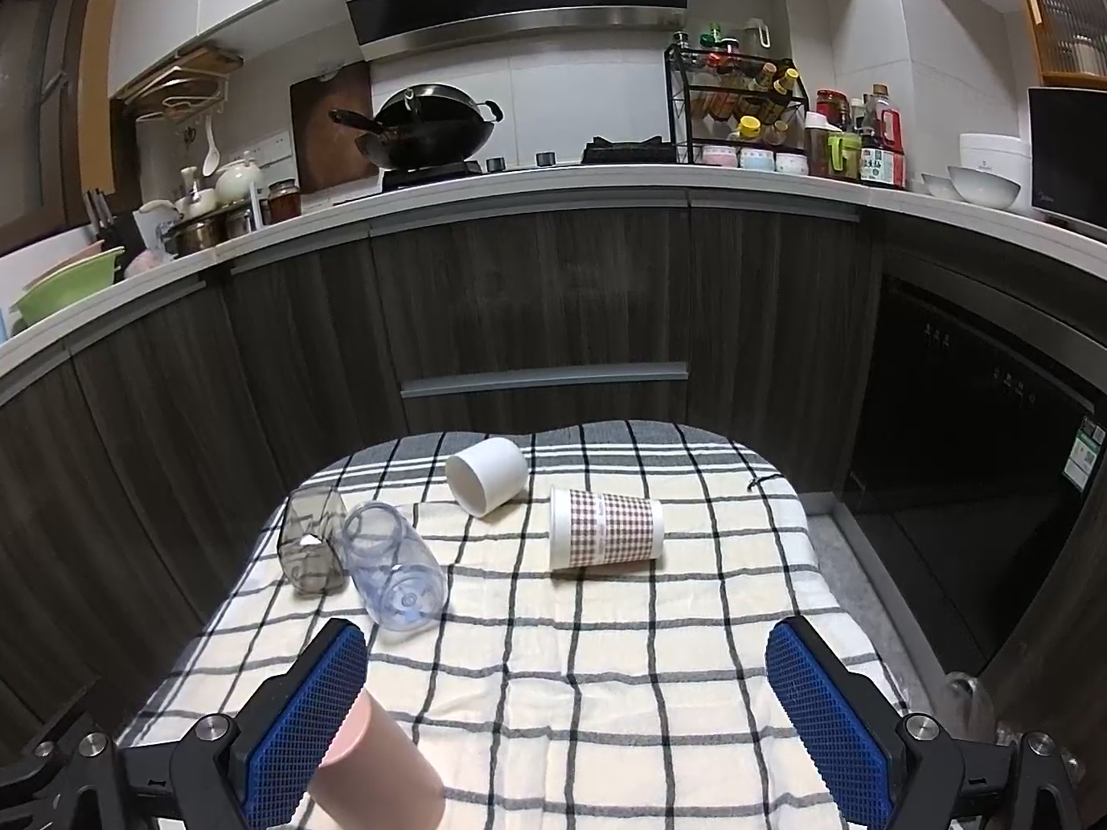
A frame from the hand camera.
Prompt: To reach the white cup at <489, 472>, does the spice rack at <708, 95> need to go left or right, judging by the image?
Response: left

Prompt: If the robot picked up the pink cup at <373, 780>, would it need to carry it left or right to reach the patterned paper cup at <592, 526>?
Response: right

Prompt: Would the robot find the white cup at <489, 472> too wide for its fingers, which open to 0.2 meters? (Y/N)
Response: N

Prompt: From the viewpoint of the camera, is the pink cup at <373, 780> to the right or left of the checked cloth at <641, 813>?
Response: left

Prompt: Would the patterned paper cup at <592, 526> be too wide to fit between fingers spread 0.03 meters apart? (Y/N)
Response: Y

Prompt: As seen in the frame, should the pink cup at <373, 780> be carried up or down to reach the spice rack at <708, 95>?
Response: up

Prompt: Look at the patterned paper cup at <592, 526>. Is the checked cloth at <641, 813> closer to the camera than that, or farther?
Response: closer

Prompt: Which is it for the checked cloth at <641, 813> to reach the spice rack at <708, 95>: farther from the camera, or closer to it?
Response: farther

